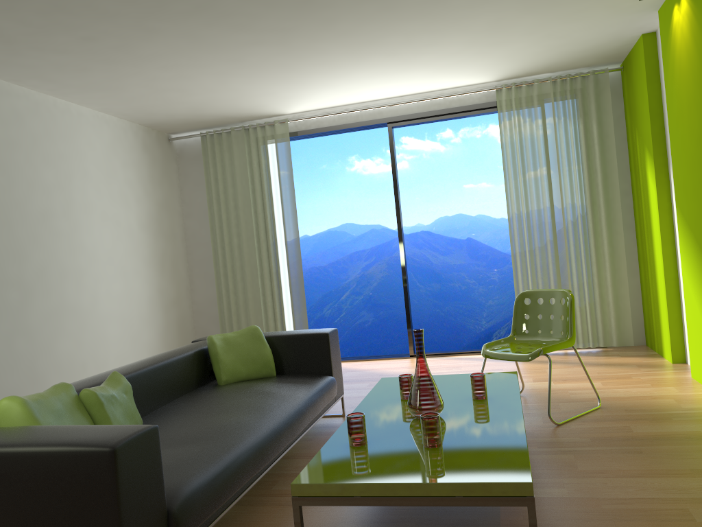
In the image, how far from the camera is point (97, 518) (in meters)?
1.80

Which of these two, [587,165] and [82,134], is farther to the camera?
[587,165]

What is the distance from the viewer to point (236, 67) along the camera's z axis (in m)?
4.67

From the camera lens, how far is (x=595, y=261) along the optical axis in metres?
5.68

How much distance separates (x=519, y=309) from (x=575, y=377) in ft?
3.17

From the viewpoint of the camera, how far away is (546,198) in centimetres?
575

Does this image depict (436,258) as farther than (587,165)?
Yes

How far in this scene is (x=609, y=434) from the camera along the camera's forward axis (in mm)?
3323

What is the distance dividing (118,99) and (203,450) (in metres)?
3.72

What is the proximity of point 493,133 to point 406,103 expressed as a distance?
6.40 meters

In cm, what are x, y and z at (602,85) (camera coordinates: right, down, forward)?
(233, -164, 562)

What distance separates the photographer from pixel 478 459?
85.0 inches

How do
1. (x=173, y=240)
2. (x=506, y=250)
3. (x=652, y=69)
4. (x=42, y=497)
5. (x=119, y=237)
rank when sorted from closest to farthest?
(x=42, y=497)
(x=652, y=69)
(x=119, y=237)
(x=173, y=240)
(x=506, y=250)

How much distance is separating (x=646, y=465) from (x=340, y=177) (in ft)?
33.1

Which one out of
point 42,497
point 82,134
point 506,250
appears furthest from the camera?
point 506,250

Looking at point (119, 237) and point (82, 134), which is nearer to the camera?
point (82, 134)

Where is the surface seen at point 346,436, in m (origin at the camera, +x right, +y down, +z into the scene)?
(-0.02, 0.74, 2.59)

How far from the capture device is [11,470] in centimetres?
186

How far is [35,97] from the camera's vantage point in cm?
476

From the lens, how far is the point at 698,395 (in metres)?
3.90

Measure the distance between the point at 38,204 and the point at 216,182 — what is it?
7.15 feet

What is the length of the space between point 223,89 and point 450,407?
3.55 meters

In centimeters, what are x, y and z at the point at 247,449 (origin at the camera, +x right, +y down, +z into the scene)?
(-45, 79, 261)
